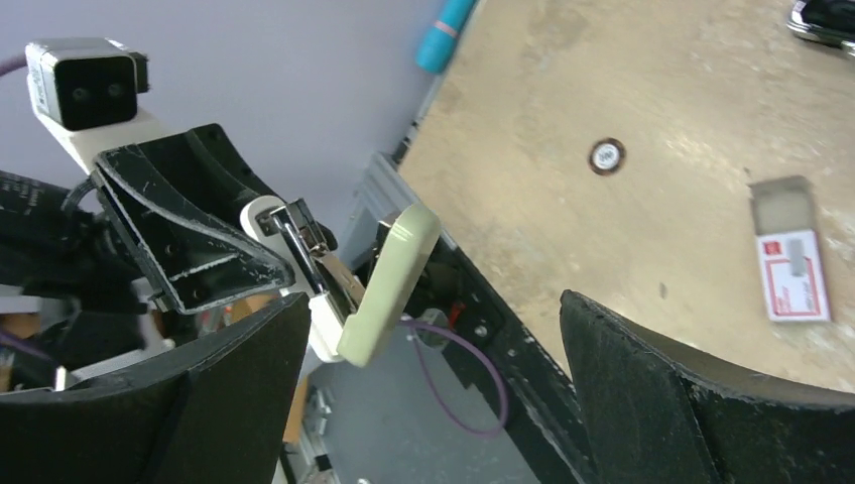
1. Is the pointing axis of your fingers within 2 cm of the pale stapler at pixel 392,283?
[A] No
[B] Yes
A
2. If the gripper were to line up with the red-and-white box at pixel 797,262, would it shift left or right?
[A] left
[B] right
B
